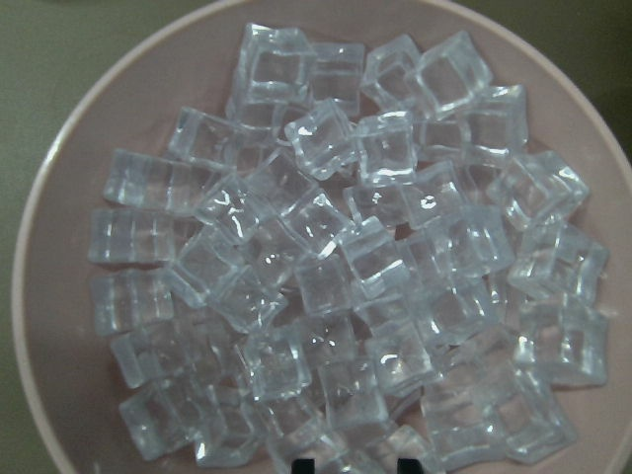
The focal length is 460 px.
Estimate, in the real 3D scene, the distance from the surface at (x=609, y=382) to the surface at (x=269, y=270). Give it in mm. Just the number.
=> 147
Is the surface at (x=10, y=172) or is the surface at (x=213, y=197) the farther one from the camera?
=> surface at (x=10, y=172)
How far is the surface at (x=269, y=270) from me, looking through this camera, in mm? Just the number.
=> 208
